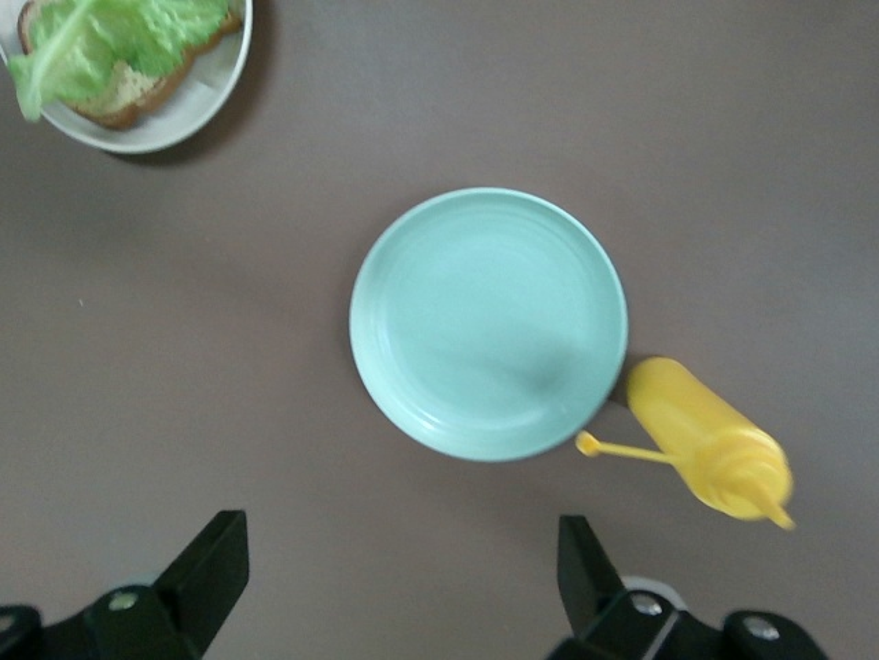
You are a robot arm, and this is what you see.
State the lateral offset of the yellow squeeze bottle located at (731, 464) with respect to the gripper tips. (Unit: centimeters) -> 15.2 to the right
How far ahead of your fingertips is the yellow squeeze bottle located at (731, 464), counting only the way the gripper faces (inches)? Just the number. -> 3.5
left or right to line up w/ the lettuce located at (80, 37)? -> left
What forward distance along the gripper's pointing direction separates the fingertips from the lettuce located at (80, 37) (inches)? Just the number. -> 8.6
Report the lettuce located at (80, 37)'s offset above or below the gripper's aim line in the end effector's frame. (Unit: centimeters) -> 23.3 up
